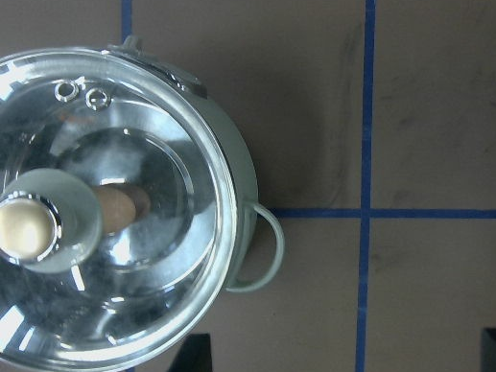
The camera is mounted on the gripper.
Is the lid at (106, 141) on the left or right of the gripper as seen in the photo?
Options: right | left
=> left
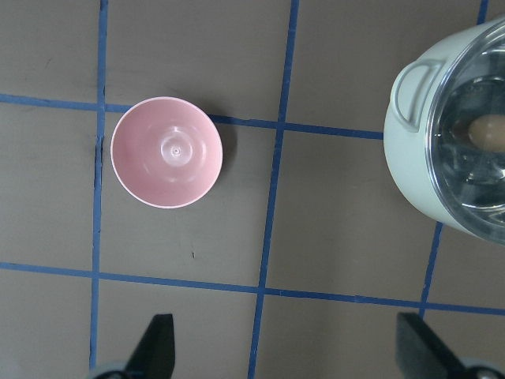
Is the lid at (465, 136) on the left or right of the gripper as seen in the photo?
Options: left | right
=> right
